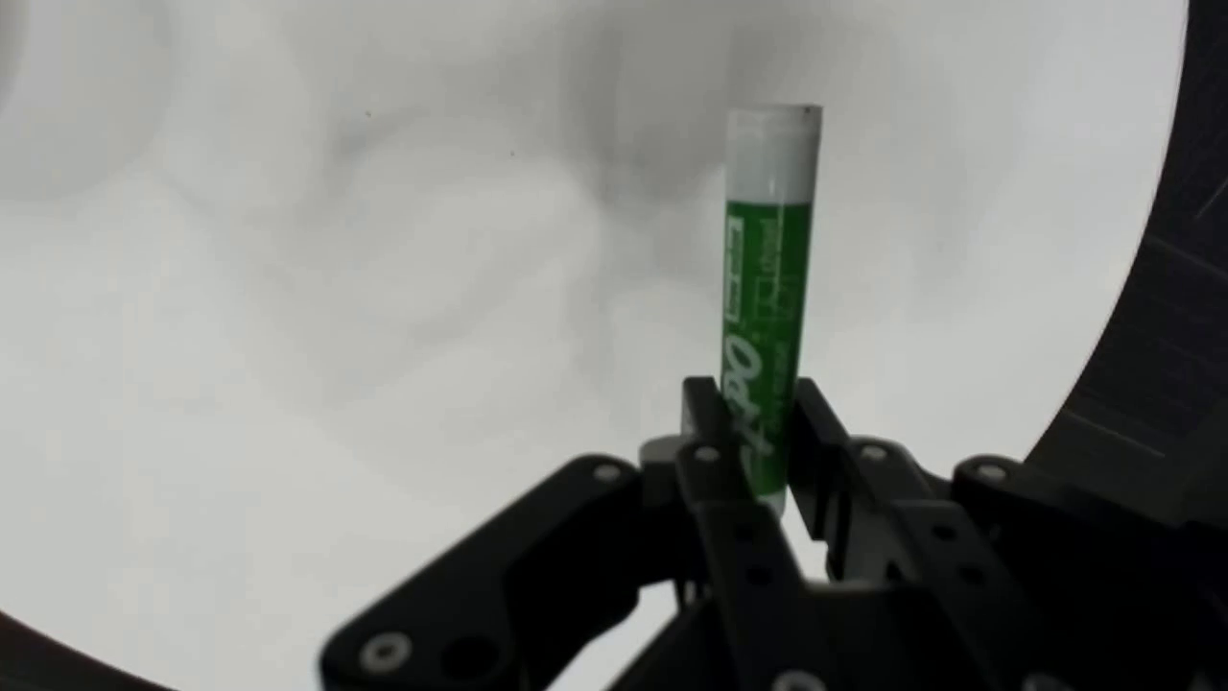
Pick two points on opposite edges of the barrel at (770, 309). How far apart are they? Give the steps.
True size ≈ 1.8 cm
Edges: (722, 305), (803, 312)
Size in pixels = √((803 − 722)² + (312 − 305)²) = 81 px
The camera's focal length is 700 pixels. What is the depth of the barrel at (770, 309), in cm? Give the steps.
Depth = focal length × true size / size in pixels = 700 × 1.8 / 81 = 15.6 cm
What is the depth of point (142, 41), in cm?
24.5
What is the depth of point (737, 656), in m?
0.073
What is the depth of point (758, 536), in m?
0.097
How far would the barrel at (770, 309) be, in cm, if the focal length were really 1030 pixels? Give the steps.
Depth = focal length × true size / size in pixels = 1030 × 1.8 / 81 = 22.9 cm
